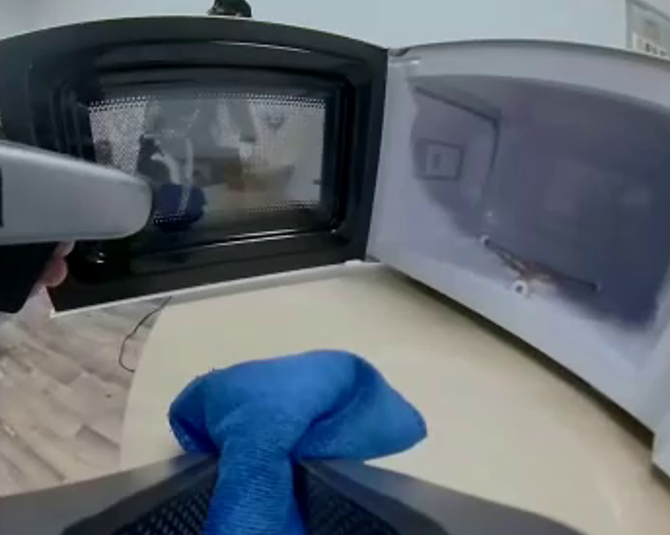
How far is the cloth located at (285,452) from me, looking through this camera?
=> I'd say 8.8 centimetres.
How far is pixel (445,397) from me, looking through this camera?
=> I'd say 19.6 centimetres.
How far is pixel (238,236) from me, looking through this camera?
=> I'd say 27.7 centimetres.
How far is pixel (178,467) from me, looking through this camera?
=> I'd say 7.1 centimetres.
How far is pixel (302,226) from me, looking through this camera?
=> I'd say 32.1 centimetres.
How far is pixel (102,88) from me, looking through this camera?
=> I'd say 16.8 centimetres.
